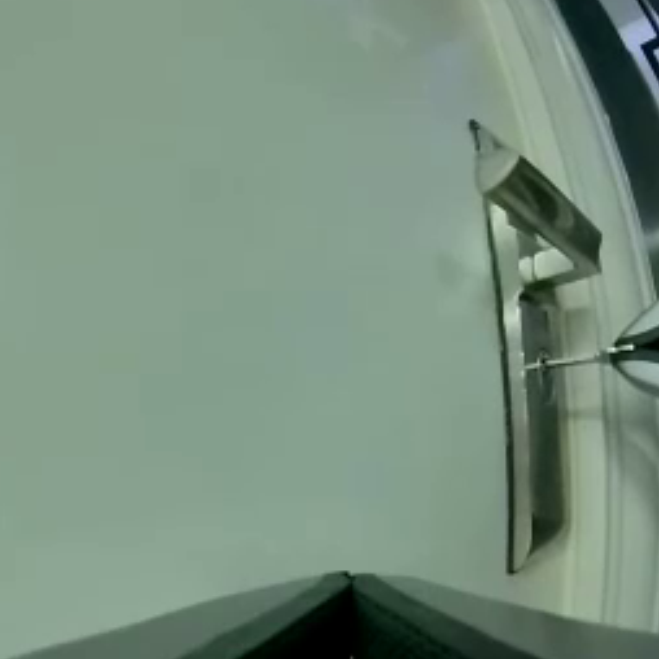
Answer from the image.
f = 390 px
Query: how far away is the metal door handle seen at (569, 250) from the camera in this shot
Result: 20.8 cm
